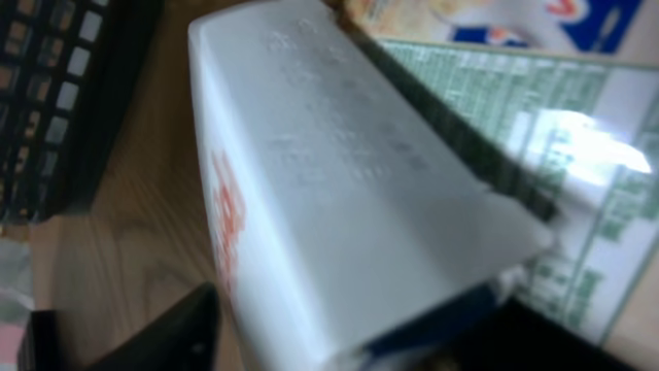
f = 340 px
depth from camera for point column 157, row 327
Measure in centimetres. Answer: 7.0 centimetres.
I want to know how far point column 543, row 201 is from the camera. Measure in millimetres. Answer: 87 millimetres.
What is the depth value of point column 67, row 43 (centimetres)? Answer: 31.0 centimetres.
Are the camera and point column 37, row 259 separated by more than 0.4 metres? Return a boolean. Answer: True
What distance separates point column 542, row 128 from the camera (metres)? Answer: 0.090 metres.
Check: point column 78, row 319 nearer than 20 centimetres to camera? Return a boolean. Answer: False
